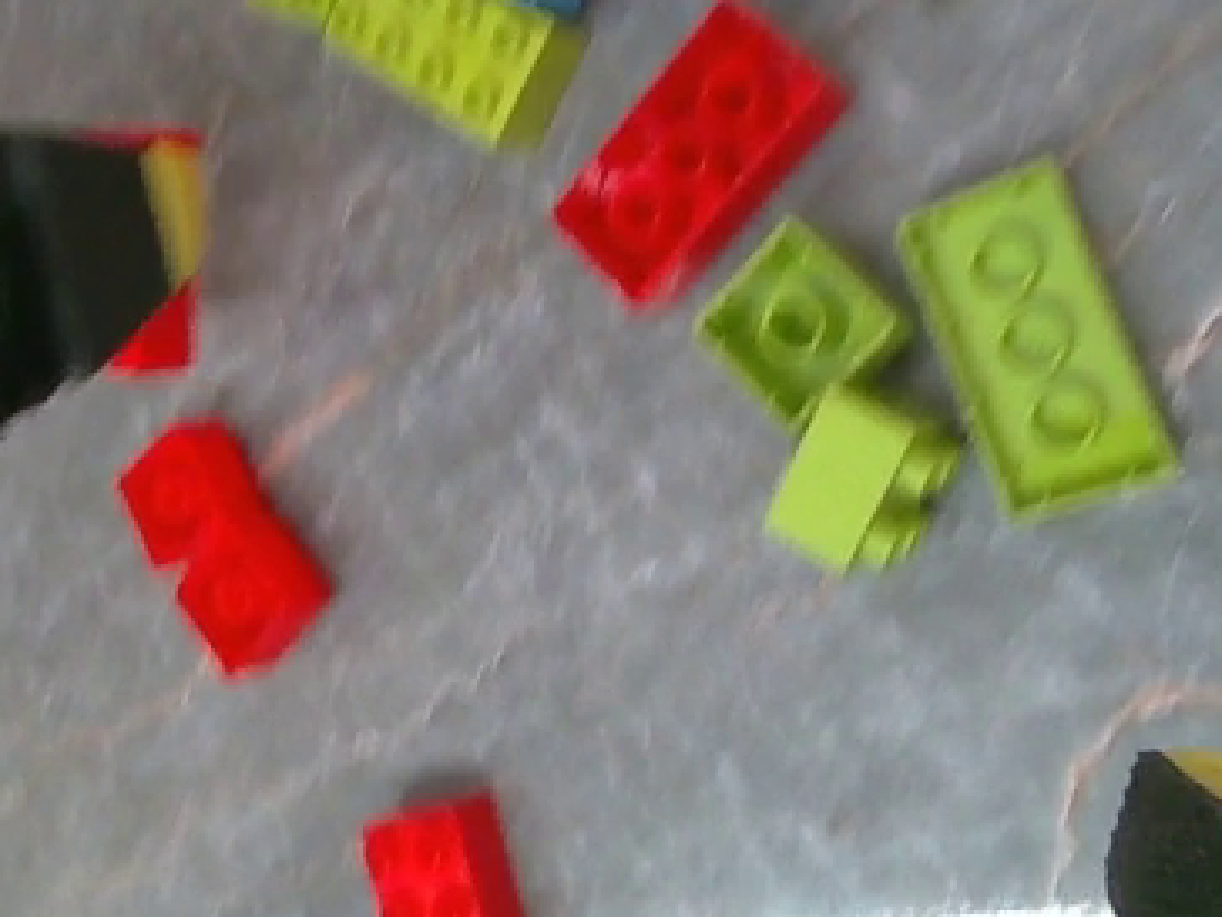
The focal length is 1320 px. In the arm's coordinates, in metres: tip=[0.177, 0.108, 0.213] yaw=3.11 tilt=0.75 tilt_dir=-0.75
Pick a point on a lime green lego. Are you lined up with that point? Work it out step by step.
Lime green lego: pixel (1072, 431)
Spot straight below the gripper: (1058, 511)
Gap right in the picture: about 0.003 m
Gap up in the picture: about 0.015 m
Picture right, in the arm's axes = (cos(yaw), sin(yaw)) = (cos(3.11), sin(3.11)) = (-1.000, 0.032)
Picture up, in the arm's axes = (-sin(yaw), cos(yaw)) = (-0.032, -1.000)
Move = gap right * picture right + gap up * picture up = 0.003 * (-1.000, 0.032) + 0.015 * (-0.032, -1.000) = (-0.003, -0.015) m
Goal = tip + move = (0.177, 0.108) + (-0.003, -0.015) = (0.174, 0.093) m
Length of the move = sqrt((-0.003)^2 + (-0.015)^2) = 0.015 m
Lined up (within 0.02 m)? 0.015 < 0.02, so yes
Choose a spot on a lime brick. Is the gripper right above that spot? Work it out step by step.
Lime brick: pixel (468, 52)
Spot straight below the gripper: (1058, 511)
Gap right in the picture: about -0.133 m
Gap up in the picture: about 0.103 m
Picture right, in the arm's axes = (cos(yaw), sin(yaw)) = (cos(3.11), sin(3.11)) = (-1.000, 0.032)
Picture up, in the arm's axes = (-sin(yaw), cos(yaw)) = (-0.032, -1.000)
Move = gap right * picture right + gap up * picture up = -0.133 * (-1.000, 0.032) + 0.103 * (-0.032, -1.000) = (0.130, -0.107) m
Goal = tip + move = (0.177, 0.108) + (0.130, -0.107) = (0.307, 0.001) m
Length of the move = sqrt(0.130^2 + (-0.107)^2) = 0.168 m
Lined up (within 0.02 m)? 0.168 >= 0.02, so no
